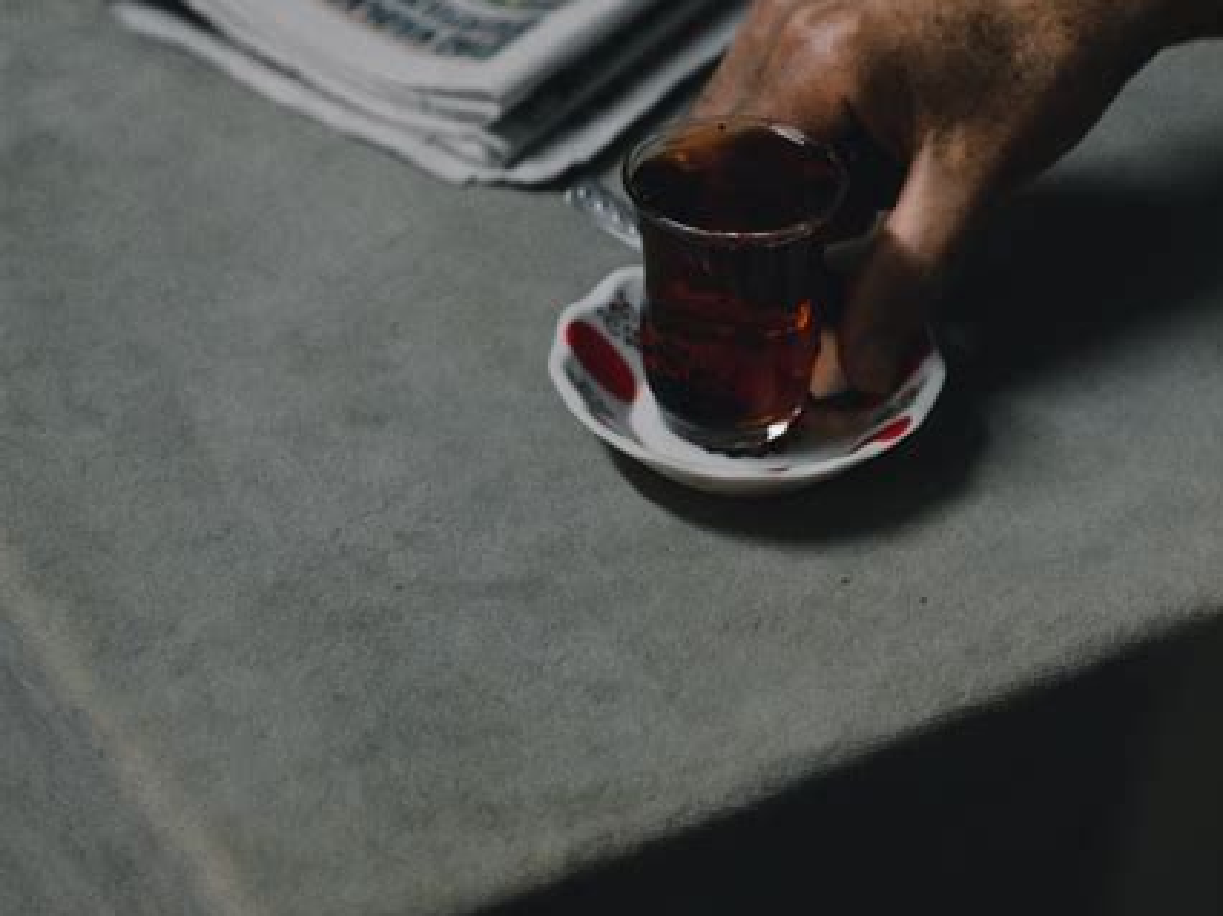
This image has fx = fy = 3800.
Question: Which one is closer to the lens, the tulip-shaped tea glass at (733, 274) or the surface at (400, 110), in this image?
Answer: the tulip-shaped tea glass at (733, 274)

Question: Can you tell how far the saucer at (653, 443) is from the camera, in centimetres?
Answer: 103.5 centimetres

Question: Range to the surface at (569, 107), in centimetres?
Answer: 117.1 centimetres

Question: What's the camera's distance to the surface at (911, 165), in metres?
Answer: 1.082 metres

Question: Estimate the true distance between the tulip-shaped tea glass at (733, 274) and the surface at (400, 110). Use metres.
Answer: 0.193 metres

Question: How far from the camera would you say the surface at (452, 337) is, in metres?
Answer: 1.085 metres

